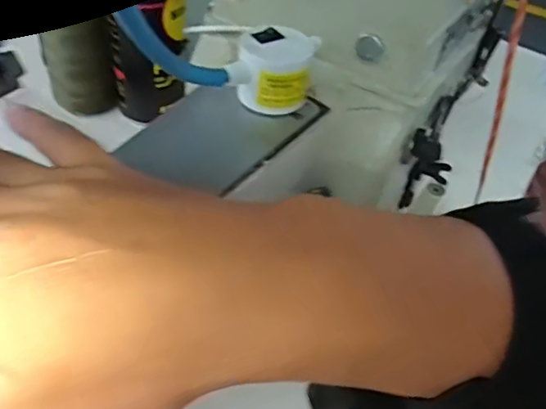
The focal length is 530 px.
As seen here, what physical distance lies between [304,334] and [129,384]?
0.158 ft

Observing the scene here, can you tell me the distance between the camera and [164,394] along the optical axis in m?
0.145

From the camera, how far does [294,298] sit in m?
0.144

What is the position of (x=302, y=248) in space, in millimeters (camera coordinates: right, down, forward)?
(8, 12, 149)

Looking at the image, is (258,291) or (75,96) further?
(75,96)

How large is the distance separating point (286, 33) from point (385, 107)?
6.5cm

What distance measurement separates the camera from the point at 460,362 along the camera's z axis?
15.0 cm

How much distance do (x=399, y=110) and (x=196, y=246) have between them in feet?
0.559

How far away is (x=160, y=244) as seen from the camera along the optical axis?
0.150 metres

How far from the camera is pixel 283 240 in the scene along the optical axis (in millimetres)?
150

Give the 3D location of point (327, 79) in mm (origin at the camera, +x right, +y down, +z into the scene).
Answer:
(30, -69, 295)

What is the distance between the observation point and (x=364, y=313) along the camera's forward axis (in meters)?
0.144

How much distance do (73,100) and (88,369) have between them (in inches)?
15.73

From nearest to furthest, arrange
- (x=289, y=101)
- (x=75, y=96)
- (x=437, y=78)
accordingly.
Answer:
(x=289, y=101)
(x=437, y=78)
(x=75, y=96)

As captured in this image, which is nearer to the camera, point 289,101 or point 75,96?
point 289,101

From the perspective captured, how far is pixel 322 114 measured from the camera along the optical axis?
27.8 centimetres

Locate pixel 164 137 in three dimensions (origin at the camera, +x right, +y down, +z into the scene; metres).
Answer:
(-0.052, -0.032, 0.257)

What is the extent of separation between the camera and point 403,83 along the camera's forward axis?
28.4 cm

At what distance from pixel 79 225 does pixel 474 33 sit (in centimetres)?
28.9

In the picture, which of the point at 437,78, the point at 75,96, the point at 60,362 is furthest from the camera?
the point at 75,96

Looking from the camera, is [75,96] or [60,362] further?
[75,96]

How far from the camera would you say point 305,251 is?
14.9 centimetres
